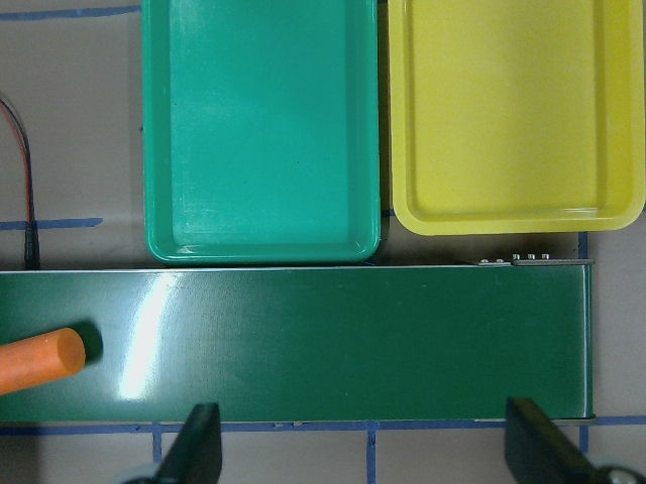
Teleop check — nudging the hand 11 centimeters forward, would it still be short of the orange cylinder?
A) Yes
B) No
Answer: A) Yes
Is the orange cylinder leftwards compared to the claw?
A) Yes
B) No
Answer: A) Yes
